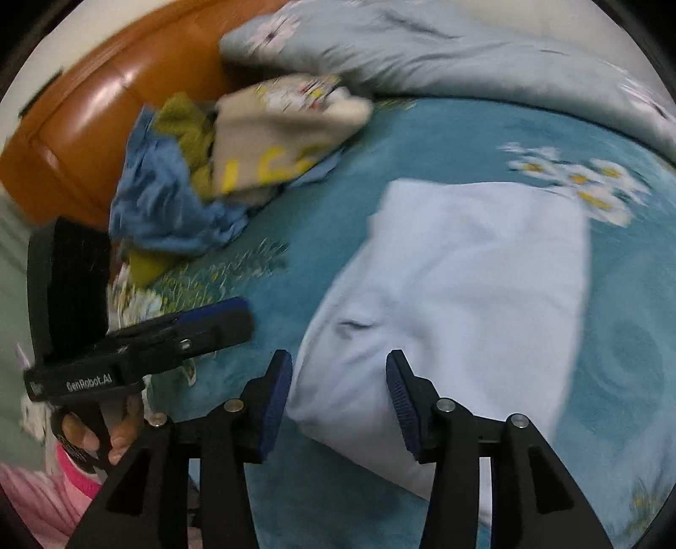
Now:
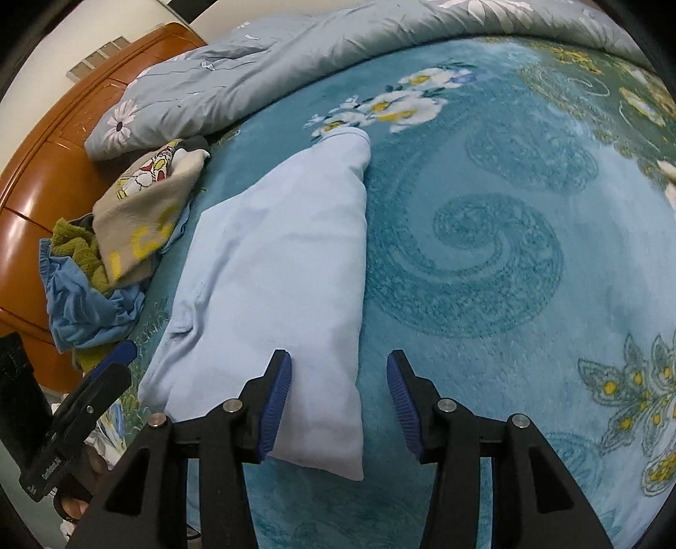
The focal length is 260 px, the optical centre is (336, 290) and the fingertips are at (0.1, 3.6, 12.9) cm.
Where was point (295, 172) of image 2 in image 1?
[521, 207]
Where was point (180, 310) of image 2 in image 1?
[370, 296]
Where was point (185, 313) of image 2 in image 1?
[378, 305]
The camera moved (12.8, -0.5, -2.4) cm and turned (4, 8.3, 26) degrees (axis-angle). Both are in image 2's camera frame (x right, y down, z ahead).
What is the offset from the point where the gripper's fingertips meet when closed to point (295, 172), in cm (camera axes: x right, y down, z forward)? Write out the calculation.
Same point in image 1: (521, 207)
Lens distortion: too large to triangulate
Depth by eye ≈ 21.5 cm
Right of the camera ≈ -3.7 cm
Down from the camera ≈ -10.6 cm
From the fingertips = (right, down, depth) - fingertips = (-3.7, -10.6, 21.5) - (0.1, 3.6, 12.9) = (-3.8, -14.2, 8.6) cm
Would the fingertips close on that exact spot? no
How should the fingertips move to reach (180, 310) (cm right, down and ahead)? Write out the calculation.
Same point in image 1: (370, 296)
Lens distortion: too large to triangulate
Depth by eye ≈ 18.3 cm
Right of the camera ≈ -12.7 cm
Down from the camera ≈ 1.6 cm
From the fingertips = (right, down, depth) - fingertips = (-12.7, 1.6, 18.3) - (0.1, 3.6, 12.9) = (-12.8, -2.0, 5.4) cm
Would the fingertips close on that exact spot? no
